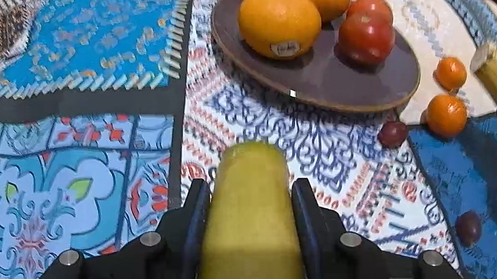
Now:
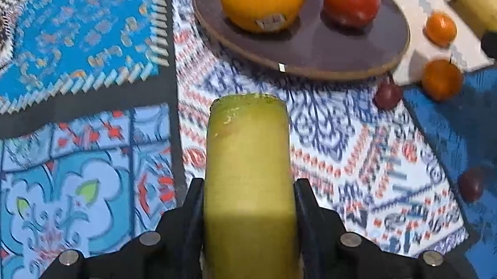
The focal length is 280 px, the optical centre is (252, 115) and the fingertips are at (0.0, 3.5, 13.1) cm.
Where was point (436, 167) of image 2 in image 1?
[435, 208]
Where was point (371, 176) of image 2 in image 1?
[369, 210]
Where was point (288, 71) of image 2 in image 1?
[297, 97]
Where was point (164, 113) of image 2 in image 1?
[169, 124]
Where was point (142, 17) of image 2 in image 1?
[160, 29]
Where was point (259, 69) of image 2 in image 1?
[269, 93]
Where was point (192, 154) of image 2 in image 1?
[190, 168]
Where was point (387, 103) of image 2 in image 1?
[392, 141]
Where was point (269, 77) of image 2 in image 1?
[277, 102]
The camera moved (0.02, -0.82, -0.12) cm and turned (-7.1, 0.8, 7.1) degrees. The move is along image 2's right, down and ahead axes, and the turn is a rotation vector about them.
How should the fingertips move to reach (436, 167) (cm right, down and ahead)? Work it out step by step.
In image 1: (435, 208)
Lens distortion: too large to triangulate
Estimated depth ≈ 16.3 cm
Right of the camera ≈ 12.9 cm
Down from the camera ≈ 3.6 cm
From the fingertips = (right, down, depth) - fingertips = (12.9, 3.6, 16.3) - (0.0, 3.5, 13.1) = (12.9, 0.1, 3.2) cm
Would closing now pinch that exact spot? no
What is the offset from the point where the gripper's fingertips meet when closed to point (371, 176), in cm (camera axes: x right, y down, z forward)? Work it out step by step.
In image 1: (369, 210)
Lens distortion: too large to triangulate
Estimated depth ≈ 15.7 cm
Right of the camera ≈ 7.3 cm
Down from the camera ≈ 3.7 cm
From the fingertips = (right, down, depth) - fingertips = (7.3, 3.7, 15.7) - (0.0, 3.5, 13.1) = (7.3, 0.2, 2.6) cm
Would closing now pinch that exact spot? no
